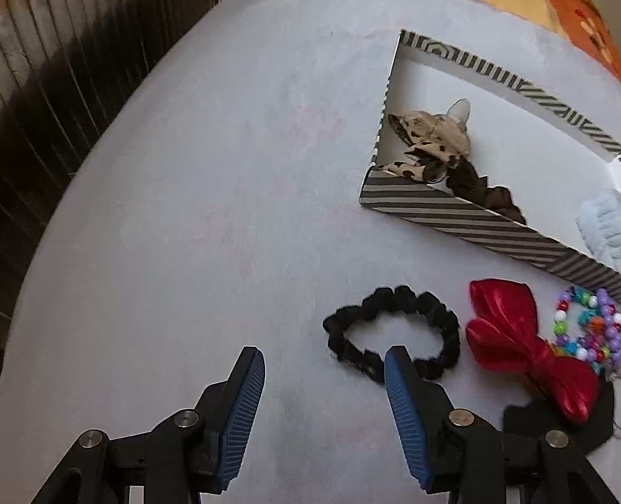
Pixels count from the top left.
In the real scene, the spot at pixel 594,187 and the spot at pixel 531,116 are separated by 11 cm, point to point.
In this image, the spot at pixel 531,116 is behind the spot at pixel 254,229 by roughly 11 cm.
The spot at pixel 216,48 lies at roughly 28 cm from the camera.
The spot at pixel 94,147 sits 21 cm from the camera.
From the viewpoint of this photo, the spot at pixel 594,187 is 26 cm away.
Of the spot at pixel 546,298 and the spot at pixel 135,25, the one nearer the lens is the spot at pixel 546,298.
